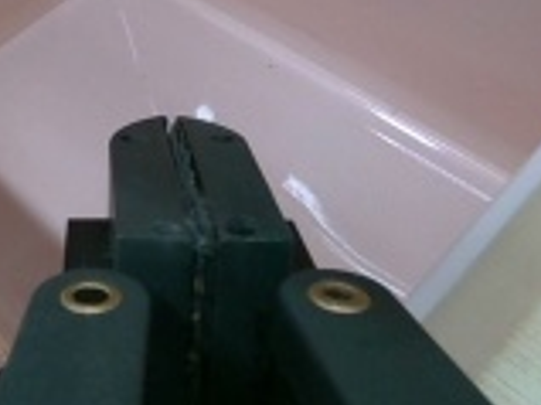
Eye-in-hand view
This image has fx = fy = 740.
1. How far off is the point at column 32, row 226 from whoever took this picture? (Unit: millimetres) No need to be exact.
238
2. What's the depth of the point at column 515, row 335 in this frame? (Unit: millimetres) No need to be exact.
219
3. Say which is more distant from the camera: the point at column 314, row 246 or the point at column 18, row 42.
point at column 18, row 42
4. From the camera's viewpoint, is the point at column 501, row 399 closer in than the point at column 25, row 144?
yes
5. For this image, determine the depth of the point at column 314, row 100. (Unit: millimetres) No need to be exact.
265
